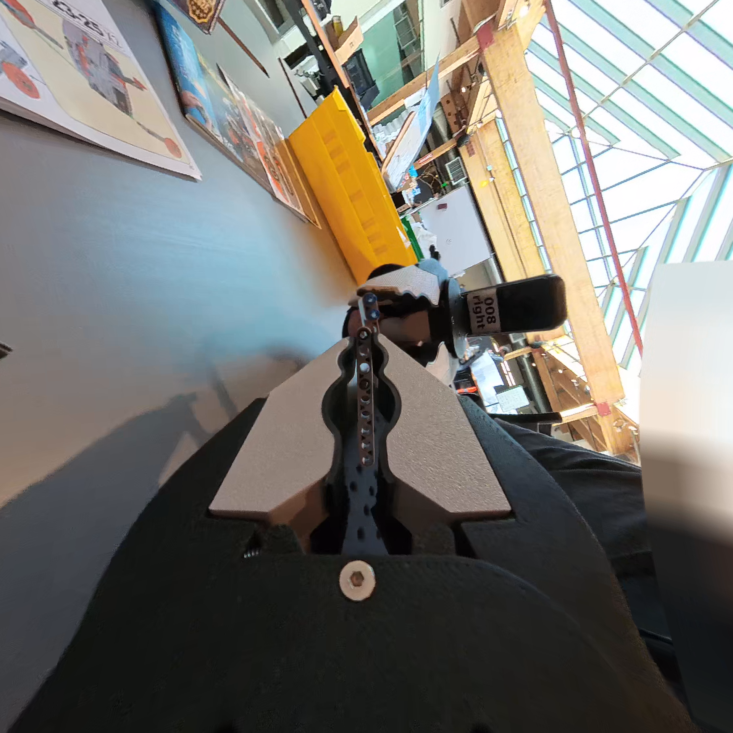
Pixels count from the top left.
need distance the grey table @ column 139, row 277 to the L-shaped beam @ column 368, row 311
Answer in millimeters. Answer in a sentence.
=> The distance separating the grey table @ column 139, row 277 and the L-shaped beam @ column 368, row 311 is roughly 120 millimeters.
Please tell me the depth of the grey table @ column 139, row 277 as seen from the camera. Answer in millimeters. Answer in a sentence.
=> Along the camera's viewing axis, the grey table @ column 139, row 277 is 158 millimeters out.
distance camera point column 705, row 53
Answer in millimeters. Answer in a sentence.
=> Point column 705, row 53 has a depth from the camera of 3930 millimeters.
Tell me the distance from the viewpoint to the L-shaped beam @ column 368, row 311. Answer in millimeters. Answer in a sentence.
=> From where the picture was taken, the L-shaped beam @ column 368, row 311 is about 149 millimeters away.
